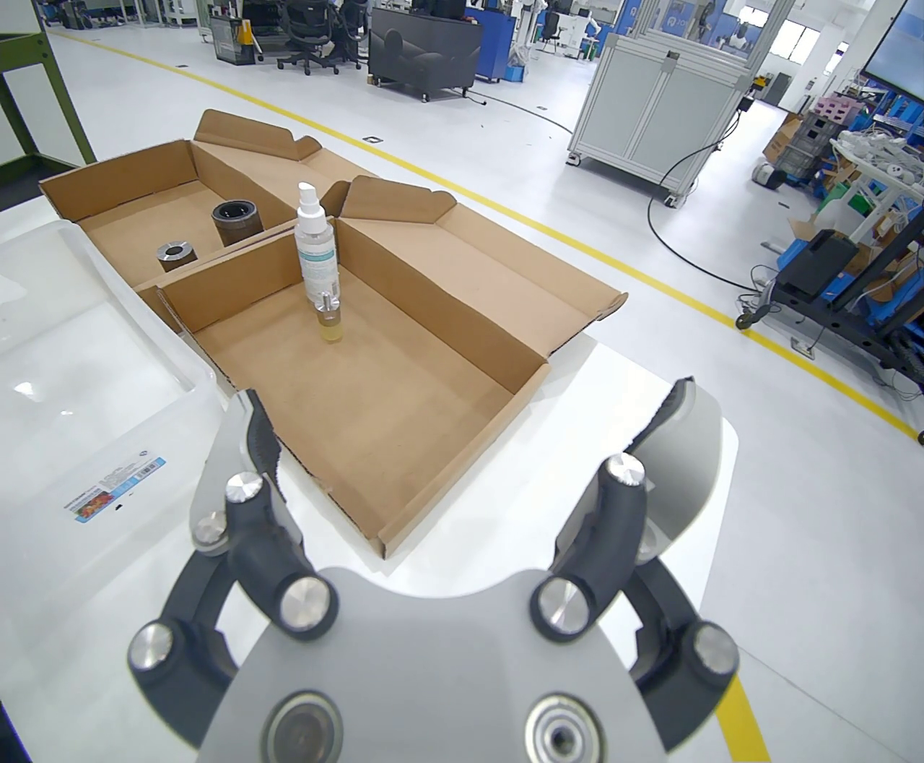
| true width of the spray bottle | 4.0 cm. |
| the spray bottle size along longest axis | 13.6 cm. |
| point-to-point distance the dark cylinder seen at x=234, y=219–the spray bottle seen at x=316, y=246 | 12.6 cm. |
